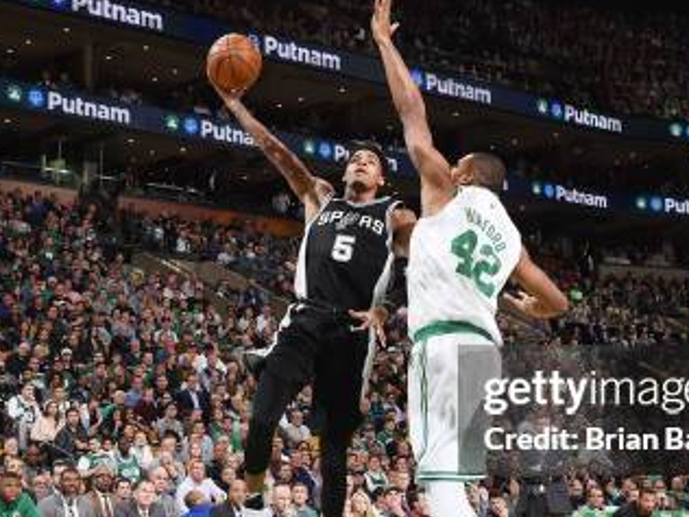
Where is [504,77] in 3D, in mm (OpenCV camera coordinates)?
(4316, -4874, 37599)

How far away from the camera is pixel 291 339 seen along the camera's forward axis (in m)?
7.20

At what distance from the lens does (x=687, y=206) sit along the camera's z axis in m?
41.0

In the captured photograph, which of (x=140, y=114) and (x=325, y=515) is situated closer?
(x=325, y=515)

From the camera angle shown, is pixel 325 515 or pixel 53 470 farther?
pixel 53 470

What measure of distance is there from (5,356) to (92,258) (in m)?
5.80

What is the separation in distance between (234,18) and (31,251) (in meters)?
10.4

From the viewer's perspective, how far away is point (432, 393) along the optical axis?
19.2ft

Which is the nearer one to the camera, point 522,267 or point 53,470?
point 522,267

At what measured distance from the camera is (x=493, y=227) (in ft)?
19.4

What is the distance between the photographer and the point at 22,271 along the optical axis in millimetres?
22366

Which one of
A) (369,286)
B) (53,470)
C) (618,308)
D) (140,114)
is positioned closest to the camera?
(369,286)

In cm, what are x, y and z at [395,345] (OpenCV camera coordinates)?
(94, 160, 2564)

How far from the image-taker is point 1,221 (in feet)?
81.0

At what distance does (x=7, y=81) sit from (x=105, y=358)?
10664 millimetres

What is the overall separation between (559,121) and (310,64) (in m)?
8.32

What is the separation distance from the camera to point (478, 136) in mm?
39748

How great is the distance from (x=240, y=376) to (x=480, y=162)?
1554 cm

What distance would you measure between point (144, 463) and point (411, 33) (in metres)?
24.7

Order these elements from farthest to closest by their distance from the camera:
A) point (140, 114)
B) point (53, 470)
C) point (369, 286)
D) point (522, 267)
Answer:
point (140, 114) > point (53, 470) > point (369, 286) > point (522, 267)

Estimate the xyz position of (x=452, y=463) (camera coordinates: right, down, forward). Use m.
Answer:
(0.45, 0.85, 5.80)

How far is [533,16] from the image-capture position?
142 ft

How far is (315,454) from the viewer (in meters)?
17.0
